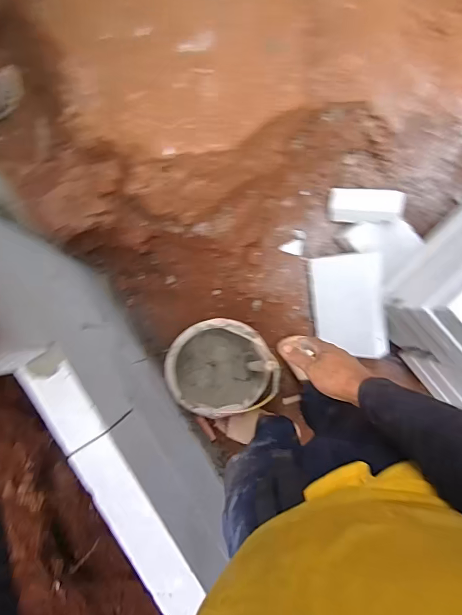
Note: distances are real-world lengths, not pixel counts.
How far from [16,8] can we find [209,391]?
1.297m

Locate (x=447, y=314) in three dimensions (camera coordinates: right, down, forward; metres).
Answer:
(0.474, 0.016, 0.878)

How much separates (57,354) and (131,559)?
0.351 meters

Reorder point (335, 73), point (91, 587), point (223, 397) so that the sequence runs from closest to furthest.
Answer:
point (91, 587)
point (335, 73)
point (223, 397)

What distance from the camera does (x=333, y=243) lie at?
1.315 metres

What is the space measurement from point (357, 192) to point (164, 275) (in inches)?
25.31

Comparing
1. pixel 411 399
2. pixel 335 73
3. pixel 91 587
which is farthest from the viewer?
pixel 335 73

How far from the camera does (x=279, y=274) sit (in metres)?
1.274

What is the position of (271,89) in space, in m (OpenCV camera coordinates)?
(0.088, -0.477, 0.887)

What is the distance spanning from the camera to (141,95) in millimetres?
879

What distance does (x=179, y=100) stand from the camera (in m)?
0.881

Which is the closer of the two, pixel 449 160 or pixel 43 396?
pixel 43 396

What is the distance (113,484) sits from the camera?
640 millimetres

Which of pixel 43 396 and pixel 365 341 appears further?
pixel 365 341

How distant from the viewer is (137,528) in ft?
2.087

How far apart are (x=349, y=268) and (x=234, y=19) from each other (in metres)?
0.672

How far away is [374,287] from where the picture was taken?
1.128m

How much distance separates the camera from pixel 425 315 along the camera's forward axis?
94.6cm

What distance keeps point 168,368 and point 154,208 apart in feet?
1.469

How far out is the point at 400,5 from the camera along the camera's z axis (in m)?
1.167

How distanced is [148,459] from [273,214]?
765mm

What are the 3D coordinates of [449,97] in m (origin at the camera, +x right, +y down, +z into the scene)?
(0.653, -0.626, 1.210)

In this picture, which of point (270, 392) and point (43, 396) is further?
point (270, 392)
